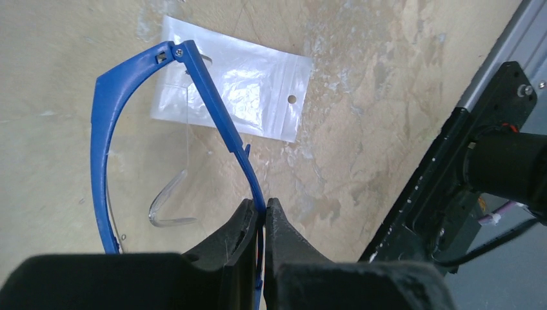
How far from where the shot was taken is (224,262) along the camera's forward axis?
6.7cm

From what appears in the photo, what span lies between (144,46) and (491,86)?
315 mm

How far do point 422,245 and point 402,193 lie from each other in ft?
0.207

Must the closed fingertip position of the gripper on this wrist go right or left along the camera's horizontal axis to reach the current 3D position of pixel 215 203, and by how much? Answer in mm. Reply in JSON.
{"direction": "left", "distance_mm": 37}

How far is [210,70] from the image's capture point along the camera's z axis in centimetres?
17.4

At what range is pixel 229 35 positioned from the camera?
0.581 ft

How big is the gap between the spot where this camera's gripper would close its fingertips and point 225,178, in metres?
0.058

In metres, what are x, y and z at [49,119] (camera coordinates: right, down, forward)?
(-0.125, -0.021, 0.150)

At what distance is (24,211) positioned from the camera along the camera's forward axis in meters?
0.155

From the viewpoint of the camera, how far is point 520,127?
0.989 ft

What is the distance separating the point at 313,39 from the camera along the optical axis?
200mm

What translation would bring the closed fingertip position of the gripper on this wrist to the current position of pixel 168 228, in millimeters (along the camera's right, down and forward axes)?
(-67, 23, 40)

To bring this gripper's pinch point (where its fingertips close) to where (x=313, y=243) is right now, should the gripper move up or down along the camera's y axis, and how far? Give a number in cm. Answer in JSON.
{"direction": "down", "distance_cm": 5.0}

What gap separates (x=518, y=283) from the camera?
14.97 inches

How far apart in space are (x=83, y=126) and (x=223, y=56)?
9.1 centimetres

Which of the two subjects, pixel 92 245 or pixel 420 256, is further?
pixel 420 256

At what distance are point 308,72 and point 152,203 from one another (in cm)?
14.1

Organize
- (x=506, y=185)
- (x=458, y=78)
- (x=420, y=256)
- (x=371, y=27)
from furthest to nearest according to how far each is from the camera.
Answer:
(x=420, y=256) → (x=458, y=78) → (x=506, y=185) → (x=371, y=27)

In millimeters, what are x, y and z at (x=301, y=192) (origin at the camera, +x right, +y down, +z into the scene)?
(19, 28, 224)

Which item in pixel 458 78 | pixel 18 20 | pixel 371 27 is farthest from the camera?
pixel 458 78

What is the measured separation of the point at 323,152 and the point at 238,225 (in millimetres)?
136

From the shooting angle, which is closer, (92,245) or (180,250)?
(92,245)

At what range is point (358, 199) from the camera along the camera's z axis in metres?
0.251

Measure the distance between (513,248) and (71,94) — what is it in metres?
0.496

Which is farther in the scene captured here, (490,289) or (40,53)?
(490,289)

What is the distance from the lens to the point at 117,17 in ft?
0.501

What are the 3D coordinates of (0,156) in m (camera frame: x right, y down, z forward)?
(-0.147, -0.001, 0.146)
